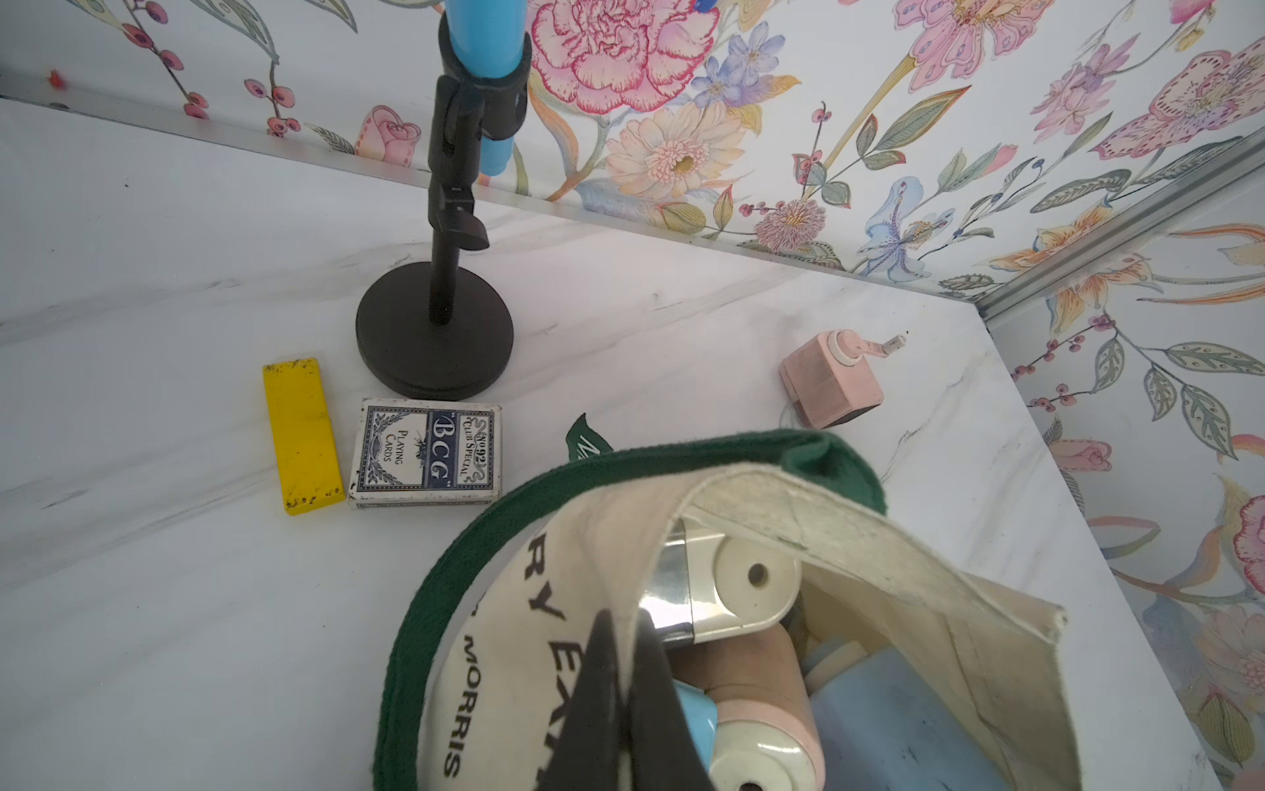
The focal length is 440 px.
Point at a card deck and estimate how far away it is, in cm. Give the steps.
Location: (425, 455)
Edge pixels: (424, 401), (424, 503)
Span in the image = 503 - 401 = 102 px
Physical span ~ 6.4 cm
Distance from the camera = focal length * physical span / span in the image = 440 * 6.4 / 102 = 27.6 cm
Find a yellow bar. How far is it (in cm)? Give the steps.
Location: (300, 435)
Edge pixels: (288, 362), (316, 509)
Span in the image = sqrt((316 - 288)**2 + (509 - 362)**2) = 150 px
Physical span ~ 9.2 cm
Distance from the camera = focal length * physical span / span in the image = 440 * 9.2 / 150 = 27.0 cm
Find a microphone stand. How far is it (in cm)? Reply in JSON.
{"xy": [435, 335], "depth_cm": 32.6}
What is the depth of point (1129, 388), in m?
0.608
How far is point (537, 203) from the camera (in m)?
0.448
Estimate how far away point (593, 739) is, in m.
0.064
